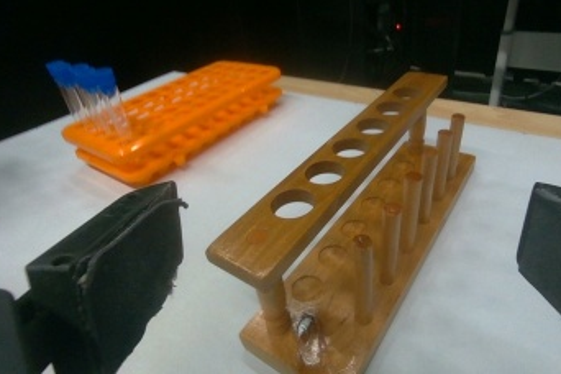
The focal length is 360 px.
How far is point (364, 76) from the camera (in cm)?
171.7
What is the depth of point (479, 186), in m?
0.308
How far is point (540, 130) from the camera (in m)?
0.408
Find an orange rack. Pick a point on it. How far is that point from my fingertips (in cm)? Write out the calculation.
Where the fingertips would meet: at (340, 197), depth ≈ 11.2 cm
Orange rack: at (184, 115), depth ≈ 37.8 cm
Forward = object depth - fingertip depth = 37.8 - 11.2 = 26.6 cm
Right of the fingertips ≈ -14.5 cm
Down from the fingertips ≈ -7.1 cm
Distance = √(forward² + right² + down²) = √(26.6² + (-14.5)² + (-7.1)²) = 31.1 cm
